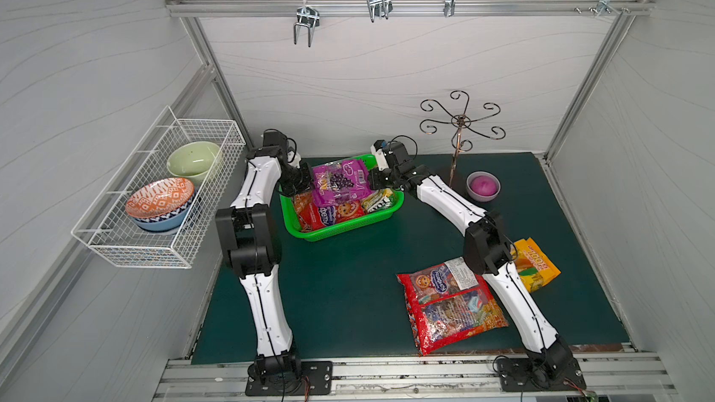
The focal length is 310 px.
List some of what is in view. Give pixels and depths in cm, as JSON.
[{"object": "blue bowl", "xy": [165, 223], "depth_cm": 57.7}, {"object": "orange patterned bowl", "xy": [157, 196], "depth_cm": 64.8}]
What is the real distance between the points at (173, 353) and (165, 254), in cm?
40.9
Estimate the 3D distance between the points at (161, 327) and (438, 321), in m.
0.682
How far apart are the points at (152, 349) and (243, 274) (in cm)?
37.4
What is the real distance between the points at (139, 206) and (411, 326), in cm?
67.5
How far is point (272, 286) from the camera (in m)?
0.609
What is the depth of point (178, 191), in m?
0.657
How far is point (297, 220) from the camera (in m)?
1.016
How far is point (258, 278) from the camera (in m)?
0.595
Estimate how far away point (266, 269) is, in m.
0.590
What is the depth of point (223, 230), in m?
0.565
